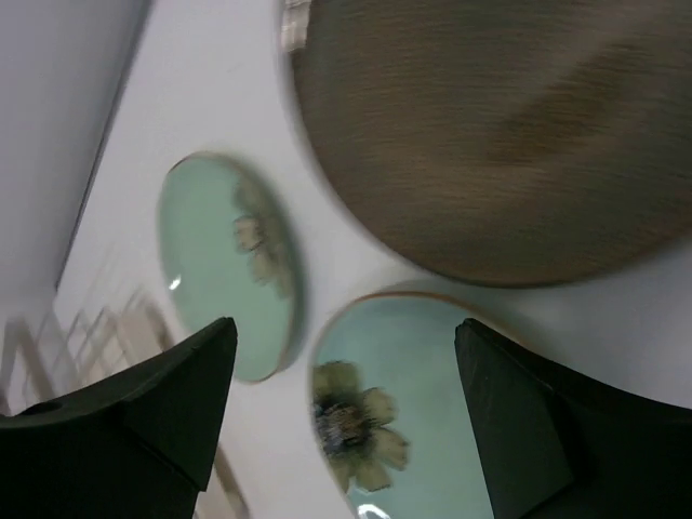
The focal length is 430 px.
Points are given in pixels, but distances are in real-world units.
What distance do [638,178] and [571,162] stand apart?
0.025 metres

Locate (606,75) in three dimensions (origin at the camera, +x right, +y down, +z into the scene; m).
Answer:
(0.094, -0.071, 0.157)

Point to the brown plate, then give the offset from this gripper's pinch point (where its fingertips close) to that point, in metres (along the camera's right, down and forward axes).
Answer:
(496,141), offset (0.067, -0.077, 0.041)

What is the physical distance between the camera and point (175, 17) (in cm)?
34.6

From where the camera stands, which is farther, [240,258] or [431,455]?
[240,258]

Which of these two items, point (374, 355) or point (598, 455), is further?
point (374, 355)

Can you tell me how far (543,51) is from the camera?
0.170 metres

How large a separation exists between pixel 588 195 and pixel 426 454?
185 mm

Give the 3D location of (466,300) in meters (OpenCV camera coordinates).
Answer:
(0.059, 0.019, 0.225)

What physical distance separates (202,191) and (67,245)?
1.939 ft

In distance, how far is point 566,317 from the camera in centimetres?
19.2

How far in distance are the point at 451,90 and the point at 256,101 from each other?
15.6 centimetres

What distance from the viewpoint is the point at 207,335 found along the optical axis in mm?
123

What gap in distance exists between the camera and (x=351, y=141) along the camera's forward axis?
0.242 metres

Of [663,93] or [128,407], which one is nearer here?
[128,407]

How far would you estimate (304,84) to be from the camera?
0.829ft

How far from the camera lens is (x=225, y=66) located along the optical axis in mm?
315

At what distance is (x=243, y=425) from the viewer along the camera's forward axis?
42.3 cm
